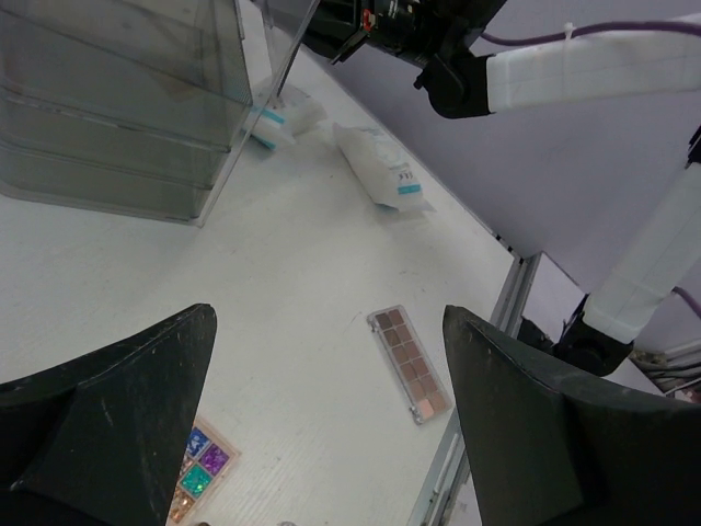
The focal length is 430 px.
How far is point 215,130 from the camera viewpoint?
0.33m

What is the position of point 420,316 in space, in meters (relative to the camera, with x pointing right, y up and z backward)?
(0.097, -0.061, -0.540)

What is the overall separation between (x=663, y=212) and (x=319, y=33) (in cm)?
36.3

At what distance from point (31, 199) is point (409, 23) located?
38.6 centimetres

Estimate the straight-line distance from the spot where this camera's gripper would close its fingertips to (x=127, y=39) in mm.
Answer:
222

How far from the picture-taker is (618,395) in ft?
0.23

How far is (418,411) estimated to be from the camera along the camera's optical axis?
1.517ft

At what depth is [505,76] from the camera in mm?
416

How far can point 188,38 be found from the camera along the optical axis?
27.1cm

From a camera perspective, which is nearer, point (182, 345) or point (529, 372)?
point (529, 372)

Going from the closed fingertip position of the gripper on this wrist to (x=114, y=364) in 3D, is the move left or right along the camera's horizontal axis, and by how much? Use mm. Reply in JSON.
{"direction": "left", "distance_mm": 43}

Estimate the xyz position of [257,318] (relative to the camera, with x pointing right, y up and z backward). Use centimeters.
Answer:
(-8.2, -5.0, -42.0)

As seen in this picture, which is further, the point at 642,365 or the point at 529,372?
the point at 642,365

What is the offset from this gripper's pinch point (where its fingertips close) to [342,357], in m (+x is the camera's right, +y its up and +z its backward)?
(0.005, -0.077, -0.299)

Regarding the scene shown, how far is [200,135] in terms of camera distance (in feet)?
1.08

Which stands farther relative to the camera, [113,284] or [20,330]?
[113,284]

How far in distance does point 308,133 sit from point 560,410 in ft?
1.93

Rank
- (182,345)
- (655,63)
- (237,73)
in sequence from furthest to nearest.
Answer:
(655,63), (237,73), (182,345)

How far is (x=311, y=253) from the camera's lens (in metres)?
0.50

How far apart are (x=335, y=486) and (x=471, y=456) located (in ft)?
0.97

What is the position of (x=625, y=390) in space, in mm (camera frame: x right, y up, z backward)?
(51, -22, -76)

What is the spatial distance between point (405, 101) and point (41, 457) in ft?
2.52

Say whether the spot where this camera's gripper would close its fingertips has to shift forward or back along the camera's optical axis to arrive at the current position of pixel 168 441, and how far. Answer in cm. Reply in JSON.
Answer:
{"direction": "back", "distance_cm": 3.5}

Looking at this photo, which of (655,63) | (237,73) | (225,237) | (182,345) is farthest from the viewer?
(225,237)

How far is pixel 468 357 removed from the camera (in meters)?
0.12

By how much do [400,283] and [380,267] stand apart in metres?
0.03

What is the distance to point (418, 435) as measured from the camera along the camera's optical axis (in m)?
0.45
